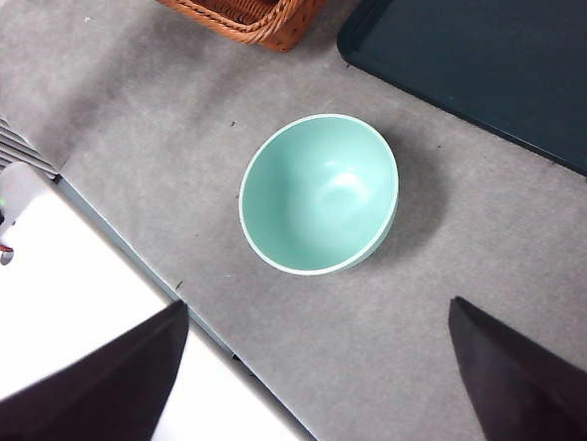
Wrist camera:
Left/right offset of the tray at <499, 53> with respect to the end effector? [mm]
Estimate: 142 mm right.
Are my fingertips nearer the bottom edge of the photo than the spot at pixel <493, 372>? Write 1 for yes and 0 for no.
0.
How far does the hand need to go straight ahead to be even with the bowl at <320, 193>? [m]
The bowl at <320, 193> is 0.241 m ahead.
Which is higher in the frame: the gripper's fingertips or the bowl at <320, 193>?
In the frame, the bowl at <320, 193> appears higher than the gripper's fingertips.
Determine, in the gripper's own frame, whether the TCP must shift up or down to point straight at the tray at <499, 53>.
It's up in the gripper's frame.
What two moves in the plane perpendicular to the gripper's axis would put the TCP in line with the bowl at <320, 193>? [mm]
Move 1 mm right and 51 mm down.
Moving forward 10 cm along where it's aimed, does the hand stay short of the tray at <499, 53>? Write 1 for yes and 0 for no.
1
